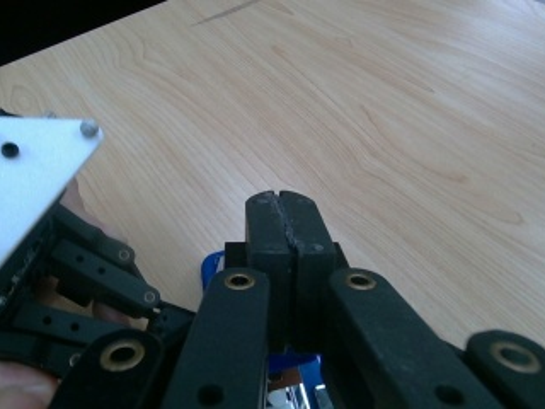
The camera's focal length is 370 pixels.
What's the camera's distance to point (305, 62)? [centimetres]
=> That's 34.2 centimetres.
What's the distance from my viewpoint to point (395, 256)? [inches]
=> 8.8 inches from the camera.
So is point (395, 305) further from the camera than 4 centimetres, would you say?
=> Yes.
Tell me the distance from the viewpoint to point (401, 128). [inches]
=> About 11.3 inches from the camera.
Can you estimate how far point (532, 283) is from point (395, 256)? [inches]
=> Roughly 2.8 inches in a straight line.
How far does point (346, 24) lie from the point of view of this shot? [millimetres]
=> 376 millimetres or so.
